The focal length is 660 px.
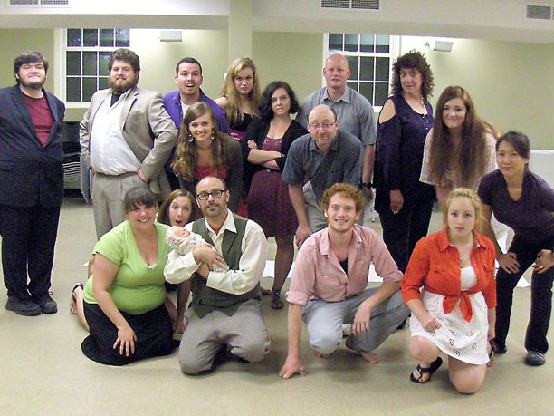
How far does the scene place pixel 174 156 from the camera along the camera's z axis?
12.4 ft

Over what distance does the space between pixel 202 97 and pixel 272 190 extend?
729 millimetres

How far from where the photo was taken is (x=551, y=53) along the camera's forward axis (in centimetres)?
953

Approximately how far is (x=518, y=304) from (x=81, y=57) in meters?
7.57

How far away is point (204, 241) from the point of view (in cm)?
307

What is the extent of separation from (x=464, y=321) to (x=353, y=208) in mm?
693

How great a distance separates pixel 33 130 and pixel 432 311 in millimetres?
2344

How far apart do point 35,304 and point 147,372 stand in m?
1.22

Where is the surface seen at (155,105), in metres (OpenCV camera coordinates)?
(-0.69, -0.58, 3.79)

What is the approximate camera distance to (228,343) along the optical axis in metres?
3.10

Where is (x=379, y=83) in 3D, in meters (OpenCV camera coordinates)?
(1.57, -1.89, 10.11)

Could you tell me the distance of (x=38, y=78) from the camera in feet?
12.1

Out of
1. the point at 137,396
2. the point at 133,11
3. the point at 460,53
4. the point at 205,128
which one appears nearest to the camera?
the point at 137,396

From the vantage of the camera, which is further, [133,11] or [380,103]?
[380,103]

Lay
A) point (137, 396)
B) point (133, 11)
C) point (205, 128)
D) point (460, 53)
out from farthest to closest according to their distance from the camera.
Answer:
1. point (460, 53)
2. point (133, 11)
3. point (205, 128)
4. point (137, 396)

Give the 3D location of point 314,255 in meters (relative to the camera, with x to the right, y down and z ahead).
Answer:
(0.17, 0.22, 3.07)

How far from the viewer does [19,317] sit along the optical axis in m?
3.79

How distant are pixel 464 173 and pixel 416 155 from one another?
335 millimetres

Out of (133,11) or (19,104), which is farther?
(133,11)

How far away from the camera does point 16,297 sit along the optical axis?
3917 mm

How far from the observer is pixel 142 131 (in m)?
3.81

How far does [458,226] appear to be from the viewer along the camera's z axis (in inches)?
113

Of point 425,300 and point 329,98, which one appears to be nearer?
point 425,300
